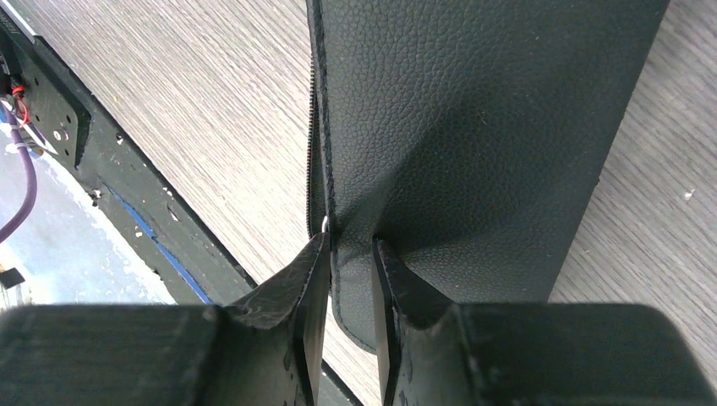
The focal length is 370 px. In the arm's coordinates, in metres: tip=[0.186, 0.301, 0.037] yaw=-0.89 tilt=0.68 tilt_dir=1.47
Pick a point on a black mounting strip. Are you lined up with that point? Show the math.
Black mounting strip: pixel (127, 178)
Spot straight below the gripper: (353, 245)
Error right in the picture ≈ -0.228 m
Error up in the picture ≈ -0.024 m (as if seen from straight overhead; perspective puts the point's pixel above the landing spot)
Picture right, in the arm's axes = (cos(yaw), sin(yaw)) = (cos(-0.89), sin(-0.89)) = (0.629, -0.777)
Picture up, in the arm's axes = (-sin(yaw), cos(yaw)) = (0.777, 0.629)
Move = error right × picture right + error up × picture up = -0.228 × (0.629, -0.777) + (-0.024) × (0.777, 0.629) = (-0.162, 0.162) m
New position = tip + move = (0.186, 0.301) + (-0.162, 0.162) = (0.024, 0.463) m
Length of the move = √((-0.162)² + 0.162²) = 0.229 m
Lined up (within 0.02 m)? 0.229 ≥ 0.02, so no
